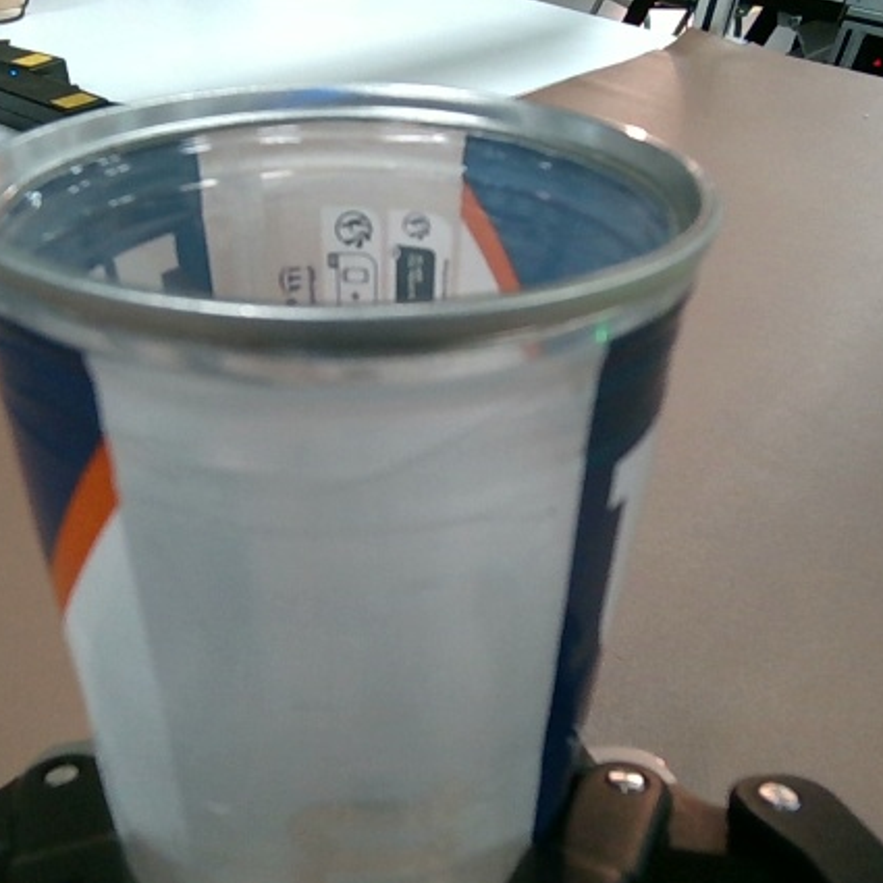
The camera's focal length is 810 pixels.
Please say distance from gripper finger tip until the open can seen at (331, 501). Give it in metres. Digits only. 0.107
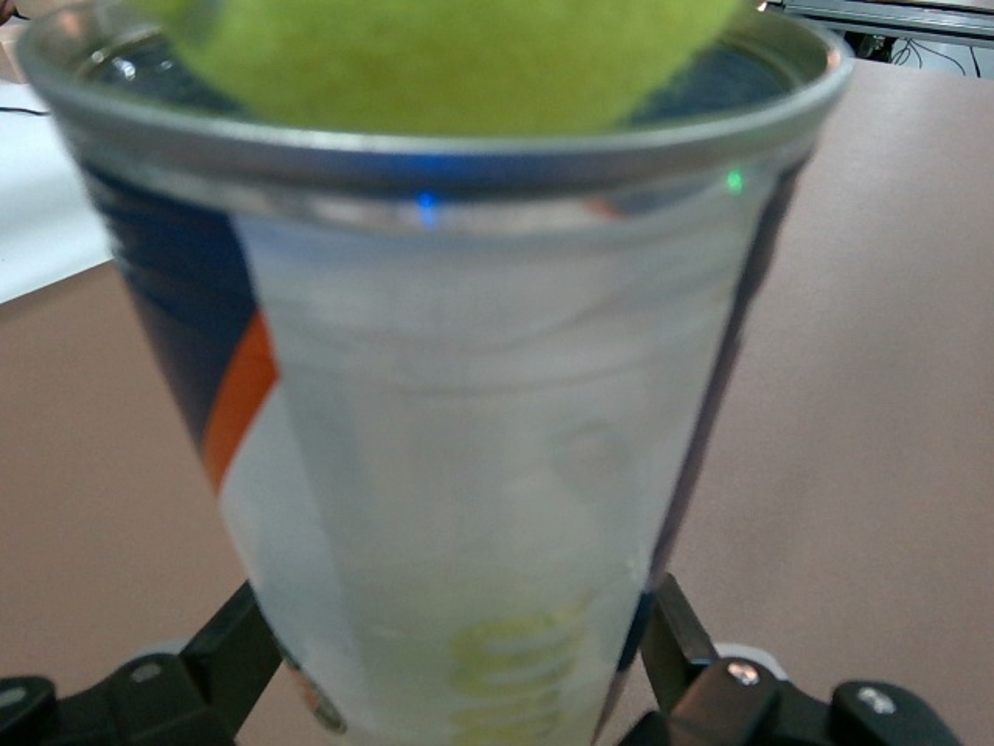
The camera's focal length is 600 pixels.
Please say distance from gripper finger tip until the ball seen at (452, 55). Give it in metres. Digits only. 0.171
